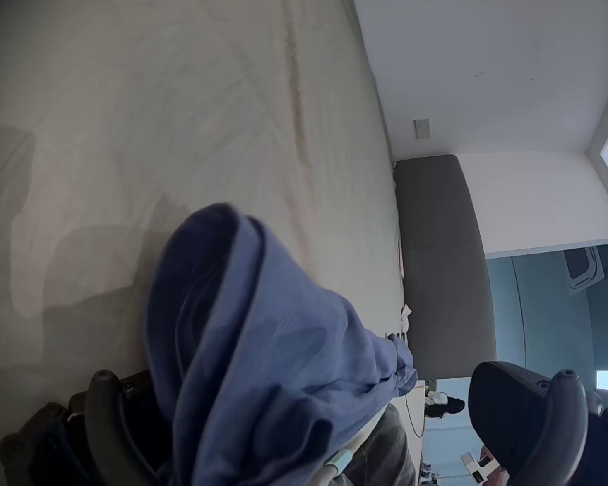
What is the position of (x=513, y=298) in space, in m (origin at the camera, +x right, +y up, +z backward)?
(4.509, -1.207, -3.633)

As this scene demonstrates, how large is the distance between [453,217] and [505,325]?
445.0 centimetres

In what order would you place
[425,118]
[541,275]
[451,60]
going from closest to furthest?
[451,60] → [425,118] → [541,275]

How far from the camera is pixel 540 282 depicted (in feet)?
11.177

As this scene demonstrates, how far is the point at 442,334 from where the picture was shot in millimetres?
987

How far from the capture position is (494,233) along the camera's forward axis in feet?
3.629

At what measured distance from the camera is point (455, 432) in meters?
2.600

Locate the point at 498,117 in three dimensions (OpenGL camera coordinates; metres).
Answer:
(1.253, 0.871, -1.051)

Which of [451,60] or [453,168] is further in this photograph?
[453,168]

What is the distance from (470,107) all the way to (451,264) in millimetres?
1022

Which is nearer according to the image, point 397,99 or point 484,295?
point 484,295

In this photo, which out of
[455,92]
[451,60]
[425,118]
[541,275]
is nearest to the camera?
[451,60]

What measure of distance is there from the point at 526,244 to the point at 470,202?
0.454 meters

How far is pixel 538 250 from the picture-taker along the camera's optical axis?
945mm

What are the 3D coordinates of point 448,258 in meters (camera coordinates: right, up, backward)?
(0.799, -0.085, -1.138)

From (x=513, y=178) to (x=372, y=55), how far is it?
126.4cm

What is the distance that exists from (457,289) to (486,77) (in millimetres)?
1272

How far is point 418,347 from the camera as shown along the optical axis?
40.00 inches

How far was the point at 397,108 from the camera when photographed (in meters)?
1.235

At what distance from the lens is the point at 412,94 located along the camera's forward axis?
44.18 inches

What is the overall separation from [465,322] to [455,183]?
2.989 ft

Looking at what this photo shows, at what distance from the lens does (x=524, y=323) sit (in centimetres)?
328.5

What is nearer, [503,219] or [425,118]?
[503,219]
